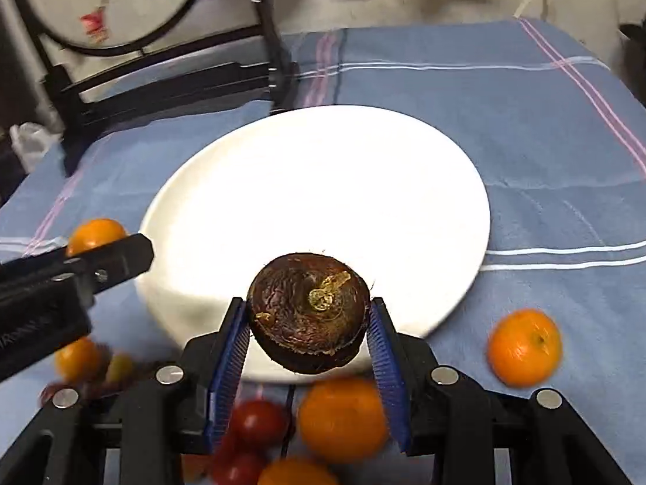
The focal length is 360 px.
- If the mandarin near (525, 348) and the dark brown mangosteen traded places in a tray, with the mandarin near (525, 348) moving to where the dark brown mangosteen is, which way in the image would the mandarin near (525, 348) move, right or left?
- Left
- A pointer held at the mandarin near (525, 348) should indicate the dark brown mangosteen. Which way in the image does it aim horizontally, left or right?
- Left
